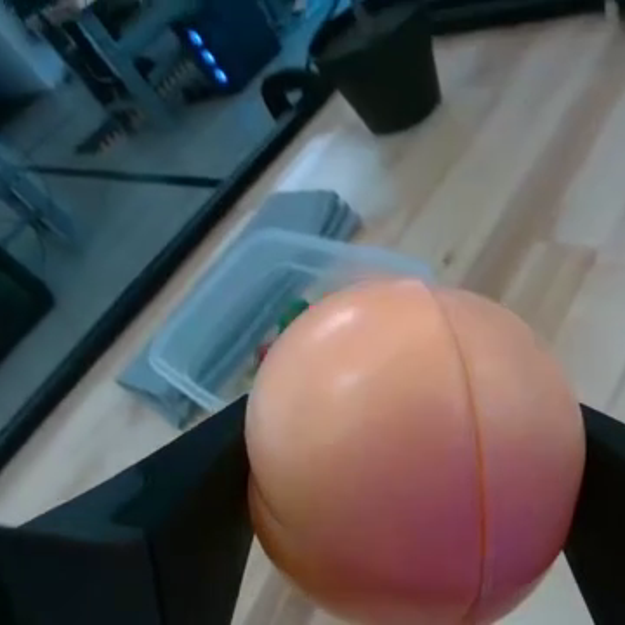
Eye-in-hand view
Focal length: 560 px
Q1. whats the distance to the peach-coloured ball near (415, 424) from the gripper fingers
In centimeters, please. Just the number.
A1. 3.7

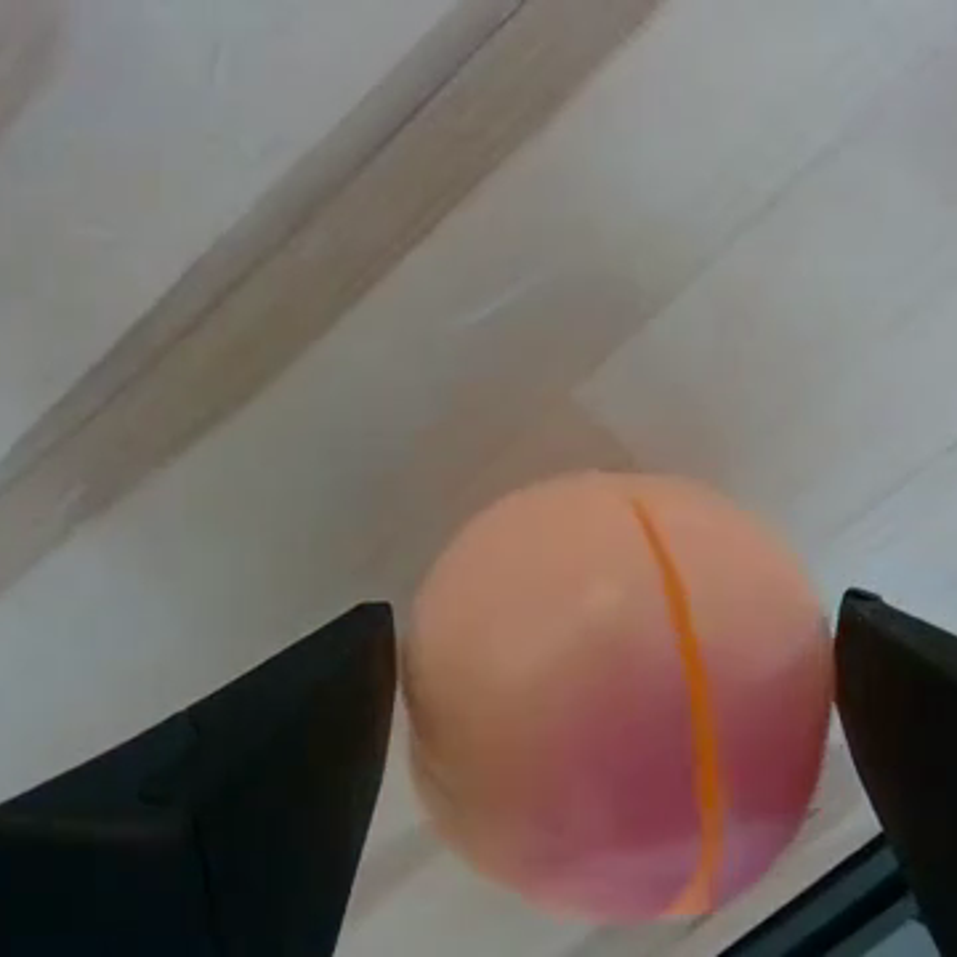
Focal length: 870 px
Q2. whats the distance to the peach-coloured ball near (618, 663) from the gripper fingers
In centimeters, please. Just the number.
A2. 2.2

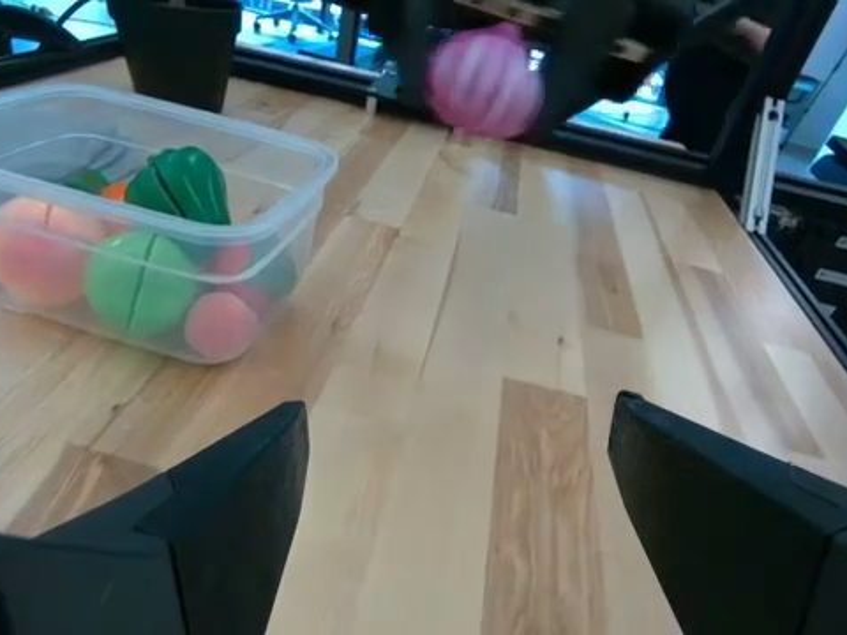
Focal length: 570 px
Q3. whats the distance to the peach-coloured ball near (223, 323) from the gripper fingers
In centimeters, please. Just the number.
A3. 17.4

